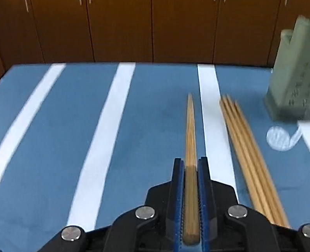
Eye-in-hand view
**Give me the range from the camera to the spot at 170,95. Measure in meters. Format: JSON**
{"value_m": 0.336}

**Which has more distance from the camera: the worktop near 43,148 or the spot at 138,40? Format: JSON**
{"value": "spot at 138,40"}

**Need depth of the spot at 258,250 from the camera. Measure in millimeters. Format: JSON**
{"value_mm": 53}

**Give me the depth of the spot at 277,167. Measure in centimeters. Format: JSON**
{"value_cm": 24.0}

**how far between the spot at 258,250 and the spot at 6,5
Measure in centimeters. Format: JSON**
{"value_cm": 170.6}

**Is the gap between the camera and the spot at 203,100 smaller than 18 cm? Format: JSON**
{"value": false}

